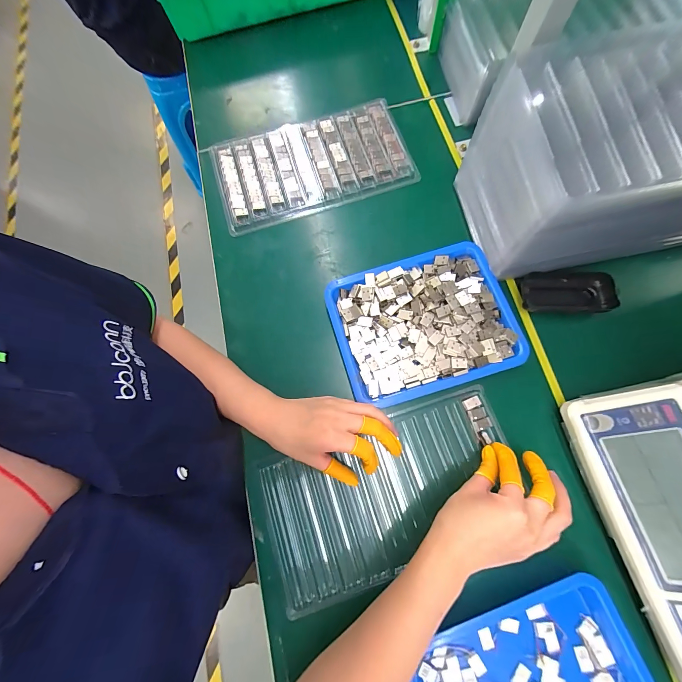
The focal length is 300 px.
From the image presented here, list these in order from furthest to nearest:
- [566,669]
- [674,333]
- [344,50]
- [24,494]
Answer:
[344,50], [674,333], [566,669], [24,494]

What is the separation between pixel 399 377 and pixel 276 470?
185 mm

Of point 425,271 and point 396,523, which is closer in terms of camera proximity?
point 396,523

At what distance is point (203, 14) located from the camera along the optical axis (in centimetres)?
55.3

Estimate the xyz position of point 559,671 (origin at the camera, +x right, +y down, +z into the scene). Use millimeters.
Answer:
(217, 327, 293)

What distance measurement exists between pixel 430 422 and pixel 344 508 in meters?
0.144

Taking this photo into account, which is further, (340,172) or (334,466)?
(340,172)

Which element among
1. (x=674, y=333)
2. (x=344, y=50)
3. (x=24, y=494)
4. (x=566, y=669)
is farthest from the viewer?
(x=344, y=50)

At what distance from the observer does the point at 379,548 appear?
13.02 inches

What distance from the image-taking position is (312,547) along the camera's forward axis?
335mm

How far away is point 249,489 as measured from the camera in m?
0.347

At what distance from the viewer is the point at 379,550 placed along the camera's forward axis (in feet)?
1.083

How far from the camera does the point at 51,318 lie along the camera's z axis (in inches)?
8.12

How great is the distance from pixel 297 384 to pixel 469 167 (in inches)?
14.78

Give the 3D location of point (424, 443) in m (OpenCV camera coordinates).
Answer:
(0.101, 0.123, 0.358)

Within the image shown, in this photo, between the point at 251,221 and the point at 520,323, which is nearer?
the point at 520,323

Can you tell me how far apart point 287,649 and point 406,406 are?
0.290 metres

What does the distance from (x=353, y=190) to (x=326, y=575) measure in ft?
1.654

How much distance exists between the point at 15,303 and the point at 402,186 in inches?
17.80

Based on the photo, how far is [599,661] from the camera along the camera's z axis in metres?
0.293

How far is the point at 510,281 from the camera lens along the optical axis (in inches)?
15.49

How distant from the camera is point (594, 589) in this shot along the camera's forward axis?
0.956ft

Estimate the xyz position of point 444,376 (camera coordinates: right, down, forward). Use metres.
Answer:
(0.125, 0.043, 0.357)
